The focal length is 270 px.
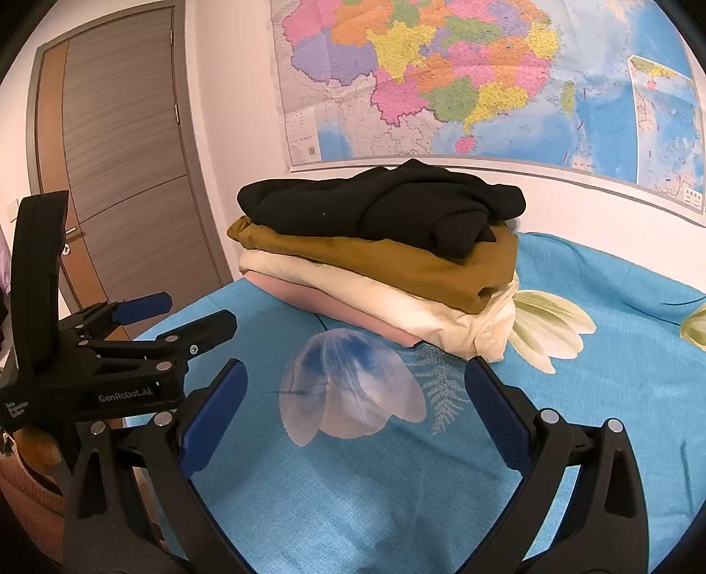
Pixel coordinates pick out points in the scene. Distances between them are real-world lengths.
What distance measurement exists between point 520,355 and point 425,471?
0.142 m

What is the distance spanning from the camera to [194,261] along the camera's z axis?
1.236 m

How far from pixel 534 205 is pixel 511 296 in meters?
0.167

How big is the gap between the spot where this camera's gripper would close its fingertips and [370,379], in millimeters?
109

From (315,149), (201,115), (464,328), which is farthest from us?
(201,115)

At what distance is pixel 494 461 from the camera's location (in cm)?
13.9

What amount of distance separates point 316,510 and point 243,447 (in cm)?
7.9

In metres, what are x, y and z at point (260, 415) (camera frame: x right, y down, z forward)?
(-0.079, 0.108, 0.204)

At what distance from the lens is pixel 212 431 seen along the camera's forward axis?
2.80 inches

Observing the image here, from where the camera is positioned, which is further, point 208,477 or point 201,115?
point 201,115

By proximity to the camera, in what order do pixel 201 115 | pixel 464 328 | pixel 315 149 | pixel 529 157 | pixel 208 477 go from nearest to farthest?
1. pixel 208 477
2. pixel 464 328
3. pixel 529 157
4. pixel 315 149
5. pixel 201 115

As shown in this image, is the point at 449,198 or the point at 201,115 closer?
the point at 449,198

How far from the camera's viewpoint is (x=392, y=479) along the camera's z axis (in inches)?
5.74

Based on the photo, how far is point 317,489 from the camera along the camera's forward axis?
0.473 feet

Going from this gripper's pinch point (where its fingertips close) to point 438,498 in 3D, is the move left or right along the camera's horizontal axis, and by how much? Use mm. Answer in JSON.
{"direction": "right", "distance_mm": 52}

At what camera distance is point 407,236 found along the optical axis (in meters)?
0.234

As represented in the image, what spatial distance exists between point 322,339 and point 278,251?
139 mm

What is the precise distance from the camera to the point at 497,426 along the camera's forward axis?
7.4 cm

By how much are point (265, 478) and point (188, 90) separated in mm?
1531

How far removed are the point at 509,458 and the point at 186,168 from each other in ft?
4.814

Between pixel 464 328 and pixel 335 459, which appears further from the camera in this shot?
pixel 464 328

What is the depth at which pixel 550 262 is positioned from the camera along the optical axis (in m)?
0.303

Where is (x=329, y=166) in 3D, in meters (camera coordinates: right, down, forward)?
(-0.057, -0.279, 0.581)

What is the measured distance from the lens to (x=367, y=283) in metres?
0.262

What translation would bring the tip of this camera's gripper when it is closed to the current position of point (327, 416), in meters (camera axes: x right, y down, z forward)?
(-0.023, 0.066, 0.071)

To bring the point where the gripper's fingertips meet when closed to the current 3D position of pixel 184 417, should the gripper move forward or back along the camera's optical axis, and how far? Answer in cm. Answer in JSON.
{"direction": "back", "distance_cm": 6.5}

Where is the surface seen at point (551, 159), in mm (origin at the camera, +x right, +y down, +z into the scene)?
(261, -170, 260)
